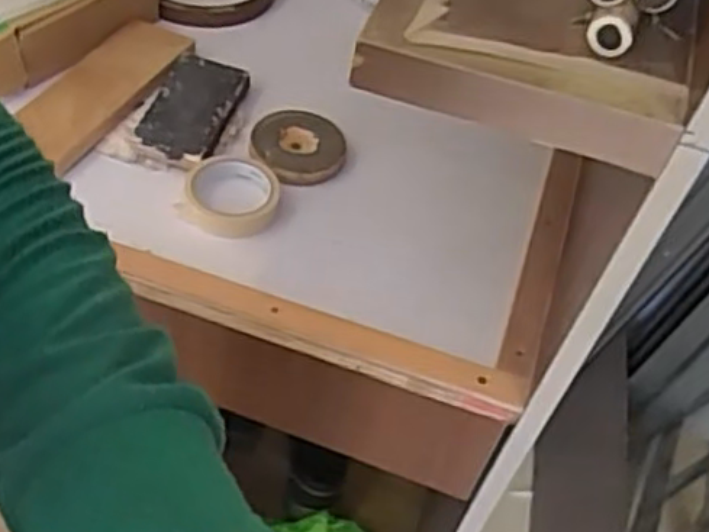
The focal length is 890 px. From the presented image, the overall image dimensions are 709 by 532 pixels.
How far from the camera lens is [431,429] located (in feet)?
2.710

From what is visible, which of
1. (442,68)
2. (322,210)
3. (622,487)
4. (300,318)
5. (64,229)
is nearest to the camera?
(64,229)

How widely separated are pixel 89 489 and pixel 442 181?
77.9 cm

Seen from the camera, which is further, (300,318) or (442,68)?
(300,318)

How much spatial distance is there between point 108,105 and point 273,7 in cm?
29.6

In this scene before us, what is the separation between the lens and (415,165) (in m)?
0.988

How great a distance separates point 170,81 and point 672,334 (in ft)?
2.510

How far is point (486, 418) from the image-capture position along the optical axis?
78.4 cm

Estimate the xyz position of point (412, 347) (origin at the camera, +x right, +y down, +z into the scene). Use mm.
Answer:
(48, 71, 788)

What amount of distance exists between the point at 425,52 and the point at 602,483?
95.2cm

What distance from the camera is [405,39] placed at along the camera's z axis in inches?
22.24

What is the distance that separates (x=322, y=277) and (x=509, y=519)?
2.312 feet

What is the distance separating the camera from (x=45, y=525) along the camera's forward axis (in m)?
0.246

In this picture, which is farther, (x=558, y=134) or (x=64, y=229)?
(x=558, y=134)

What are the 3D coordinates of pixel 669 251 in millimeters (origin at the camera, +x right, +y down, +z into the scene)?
(406, -18, 1238)

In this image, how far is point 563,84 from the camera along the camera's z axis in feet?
1.866

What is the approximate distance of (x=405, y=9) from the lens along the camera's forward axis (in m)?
0.609

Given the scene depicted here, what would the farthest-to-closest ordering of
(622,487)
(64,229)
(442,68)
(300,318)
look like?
(622,487) > (300,318) > (442,68) > (64,229)

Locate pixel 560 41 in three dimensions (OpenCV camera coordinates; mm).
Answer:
(128, -143, 594)

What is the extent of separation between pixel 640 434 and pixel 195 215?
802 millimetres

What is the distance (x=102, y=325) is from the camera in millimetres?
292

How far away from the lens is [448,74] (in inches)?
22.32

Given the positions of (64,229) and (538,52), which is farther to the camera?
(538,52)
